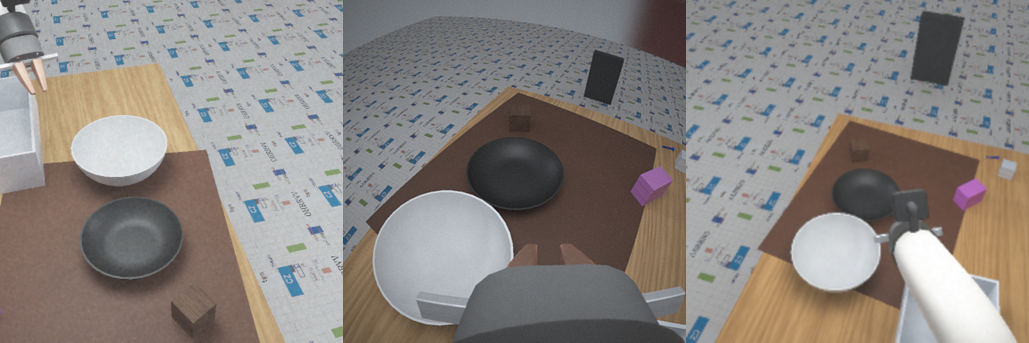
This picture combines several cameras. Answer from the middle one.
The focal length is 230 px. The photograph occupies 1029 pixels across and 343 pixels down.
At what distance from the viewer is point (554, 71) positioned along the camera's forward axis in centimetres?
243.7

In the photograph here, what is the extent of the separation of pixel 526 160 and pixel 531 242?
0.575 feet

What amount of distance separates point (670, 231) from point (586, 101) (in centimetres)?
184.4

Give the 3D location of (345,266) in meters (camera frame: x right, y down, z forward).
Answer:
(-0.292, 0.160, 0.307)

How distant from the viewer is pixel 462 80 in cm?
222.1

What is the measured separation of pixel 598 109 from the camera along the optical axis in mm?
1935

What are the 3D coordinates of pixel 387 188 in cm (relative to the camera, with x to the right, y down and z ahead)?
(-78.0, 10.1, 129.0)

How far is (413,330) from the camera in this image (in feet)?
0.842

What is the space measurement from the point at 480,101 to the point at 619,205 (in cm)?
174.5

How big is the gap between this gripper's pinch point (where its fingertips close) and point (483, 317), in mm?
90

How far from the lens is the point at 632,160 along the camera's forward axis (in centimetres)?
49.4

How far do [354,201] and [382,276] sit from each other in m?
1.254

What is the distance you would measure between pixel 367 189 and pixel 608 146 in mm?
1384

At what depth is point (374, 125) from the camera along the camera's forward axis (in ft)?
5.597

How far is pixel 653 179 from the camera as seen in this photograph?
15.28 inches

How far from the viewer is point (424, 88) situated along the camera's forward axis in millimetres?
2118

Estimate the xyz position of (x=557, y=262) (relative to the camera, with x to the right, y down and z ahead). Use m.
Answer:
(0.065, 0.140, 0.337)

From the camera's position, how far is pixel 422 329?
0.260 m

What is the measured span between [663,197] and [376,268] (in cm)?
52.8
